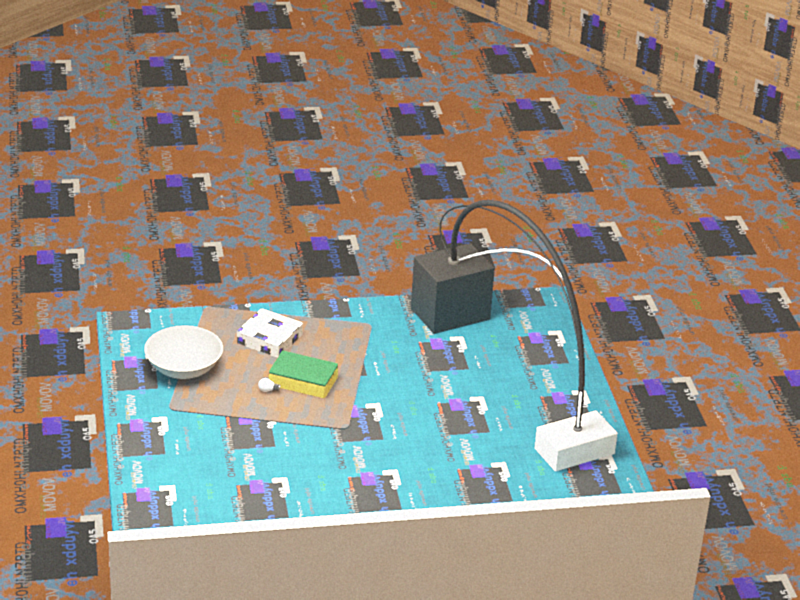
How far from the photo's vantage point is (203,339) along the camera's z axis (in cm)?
348.8

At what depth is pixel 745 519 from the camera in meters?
4.640

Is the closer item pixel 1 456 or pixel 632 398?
pixel 1 456

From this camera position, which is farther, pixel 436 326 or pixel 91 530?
pixel 91 530

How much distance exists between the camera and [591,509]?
2.966m

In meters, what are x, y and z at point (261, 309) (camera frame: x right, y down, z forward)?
(-0.250, 0.017, 3.574)

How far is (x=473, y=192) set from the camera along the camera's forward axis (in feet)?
19.113

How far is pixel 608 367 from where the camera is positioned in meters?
5.123

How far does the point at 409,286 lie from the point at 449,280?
186.2 centimetres

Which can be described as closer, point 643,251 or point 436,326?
point 436,326

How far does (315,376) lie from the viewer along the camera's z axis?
340.6cm

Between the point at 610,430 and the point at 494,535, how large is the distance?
41.7 centimetres

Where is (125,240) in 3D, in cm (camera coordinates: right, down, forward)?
(-76.6, -16.6, 551.9)

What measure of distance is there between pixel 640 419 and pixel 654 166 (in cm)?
128.4

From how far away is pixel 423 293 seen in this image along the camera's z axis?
3.584m

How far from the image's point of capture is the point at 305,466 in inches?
128.16

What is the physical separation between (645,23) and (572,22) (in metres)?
0.298
